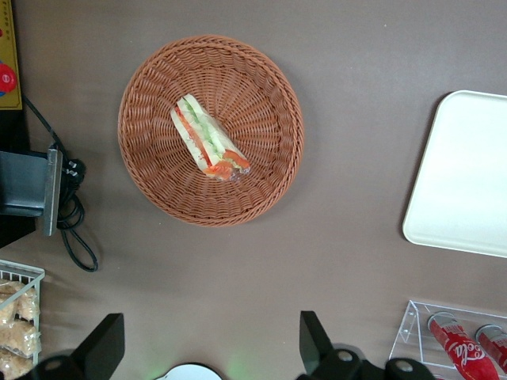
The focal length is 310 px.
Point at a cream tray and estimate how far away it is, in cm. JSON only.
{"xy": [467, 182], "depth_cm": 51.8}
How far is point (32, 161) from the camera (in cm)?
51.2
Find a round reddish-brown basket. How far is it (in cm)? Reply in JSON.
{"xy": [158, 190], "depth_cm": 52.4}
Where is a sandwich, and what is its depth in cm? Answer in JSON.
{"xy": [210, 146], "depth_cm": 42.2}
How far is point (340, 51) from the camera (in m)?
0.478
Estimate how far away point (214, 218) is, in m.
0.521
